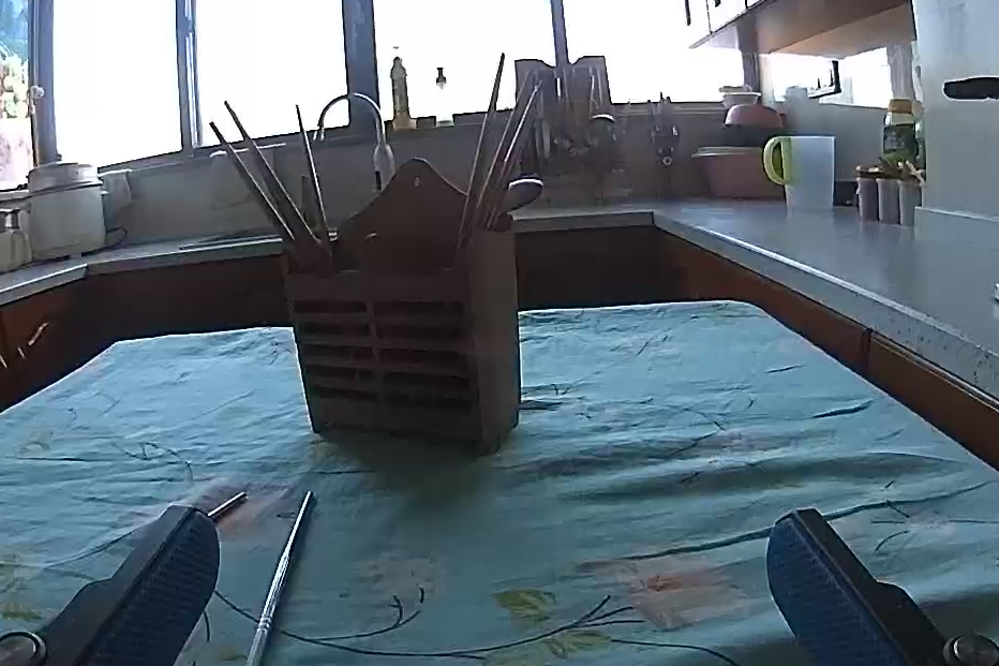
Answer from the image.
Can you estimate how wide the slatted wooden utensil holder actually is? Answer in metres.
0.157 metres.
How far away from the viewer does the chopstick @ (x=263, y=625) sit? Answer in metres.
0.241 metres.
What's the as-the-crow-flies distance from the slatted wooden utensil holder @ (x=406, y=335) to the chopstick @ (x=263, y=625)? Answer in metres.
0.212 metres.
